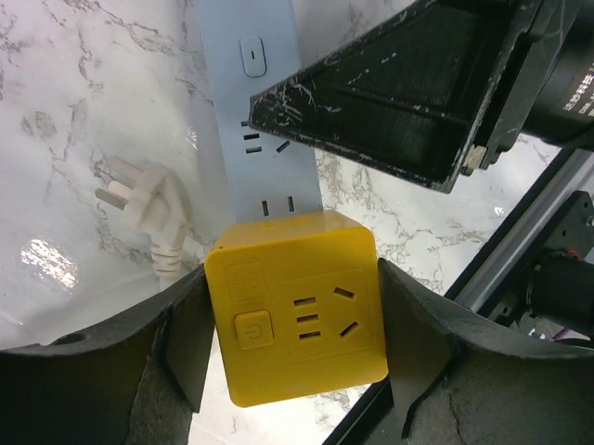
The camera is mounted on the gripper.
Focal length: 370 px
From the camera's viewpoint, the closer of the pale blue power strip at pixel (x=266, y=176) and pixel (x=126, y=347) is pixel (x=126, y=347).
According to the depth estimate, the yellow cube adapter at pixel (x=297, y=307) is 12 centimeters from the camera.
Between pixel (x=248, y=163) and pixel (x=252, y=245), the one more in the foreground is pixel (x=252, y=245).
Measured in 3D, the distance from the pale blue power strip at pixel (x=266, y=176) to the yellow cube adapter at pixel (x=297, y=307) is 7 centimeters.
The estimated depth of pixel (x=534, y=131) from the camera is 16 centimeters.
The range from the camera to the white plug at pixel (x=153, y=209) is 18 centimeters.
